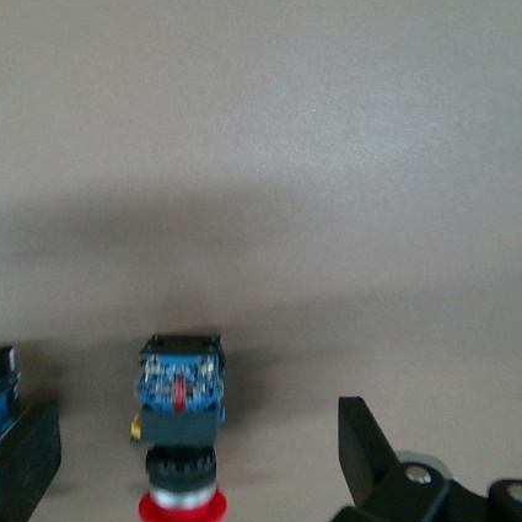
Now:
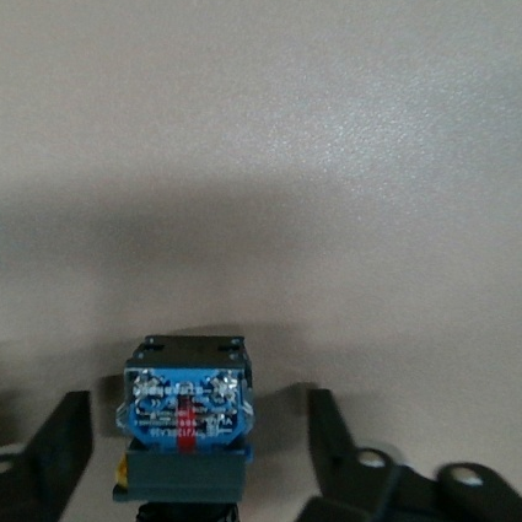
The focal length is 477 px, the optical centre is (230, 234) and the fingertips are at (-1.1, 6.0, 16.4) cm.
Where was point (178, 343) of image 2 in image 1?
[174, 340]
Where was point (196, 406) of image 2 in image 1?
[186, 382]
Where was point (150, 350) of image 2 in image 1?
[155, 345]
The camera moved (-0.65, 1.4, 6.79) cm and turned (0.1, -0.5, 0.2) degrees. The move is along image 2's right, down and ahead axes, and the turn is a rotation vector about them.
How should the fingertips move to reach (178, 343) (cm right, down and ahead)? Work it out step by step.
Match in image 1: (174, 340)
Lens distortion: small
With the camera's turn undone = (174, 340) rotated by (-0.1, 0.5, -0.2) degrees = (179, 341)
Shift in y = 341 − 343 = -2 px, too small to triangulate
Depth by eye ≈ 14.9 cm
Right of the camera = (x − centre x) × depth ÷ focal length = (178 − 230) × 14.9 ÷ 477 = -1.6 cm
Down from the camera = (y − centre y) × depth ÷ focal length = (343 − 234) × 14.9 ÷ 477 = 3.4 cm
From the fingertips = (right, down, depth) − fingertips = (-1.6, 3.4, 14.9) − (-1.1, 6.0, 16.4) = (-0.5, -2.6, -1.5) cm
If I closed now, would that point be between the fingertips? no
